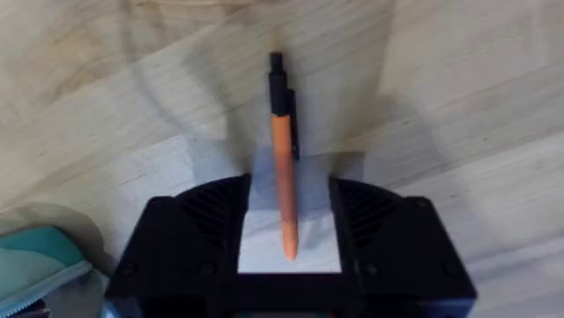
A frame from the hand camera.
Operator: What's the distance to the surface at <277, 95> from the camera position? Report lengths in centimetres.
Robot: 17.3 centimetres
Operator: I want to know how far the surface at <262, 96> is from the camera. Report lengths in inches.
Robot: 7.2 inches
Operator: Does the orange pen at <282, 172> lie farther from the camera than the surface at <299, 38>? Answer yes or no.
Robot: yes
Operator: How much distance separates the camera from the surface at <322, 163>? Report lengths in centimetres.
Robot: 20.3 centimetres
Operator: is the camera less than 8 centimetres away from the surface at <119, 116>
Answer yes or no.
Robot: no
